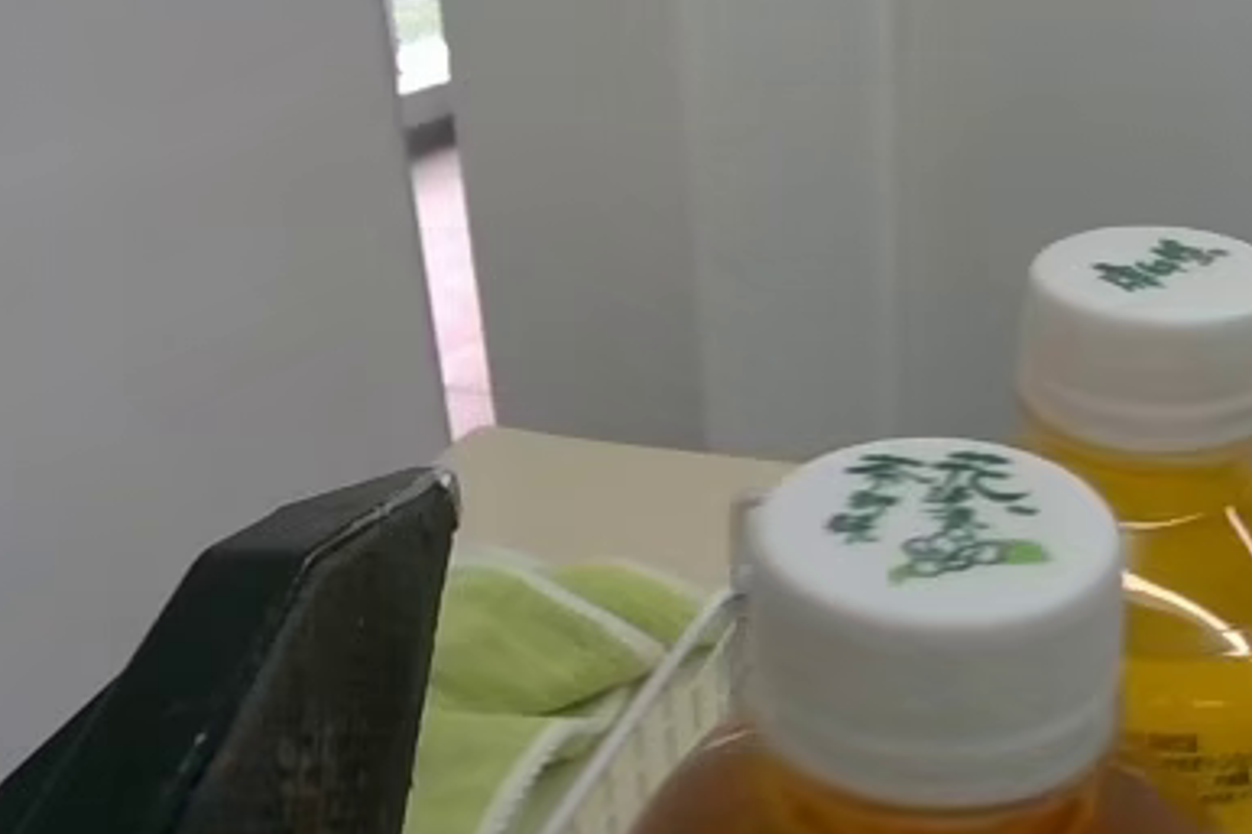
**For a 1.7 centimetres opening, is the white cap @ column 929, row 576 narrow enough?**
No.

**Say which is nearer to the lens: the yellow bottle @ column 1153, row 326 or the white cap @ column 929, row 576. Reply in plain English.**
Between the yellow bottle @ column 1153, row 326 and the white cap @ column 929, row 576, the one closer to the camera is the white cap.

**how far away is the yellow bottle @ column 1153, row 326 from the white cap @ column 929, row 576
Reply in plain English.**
The yellow bottle @ column 1153, row 326 lies at a distance from the white cap @ column 929, row 576 of about 2.2 inches.

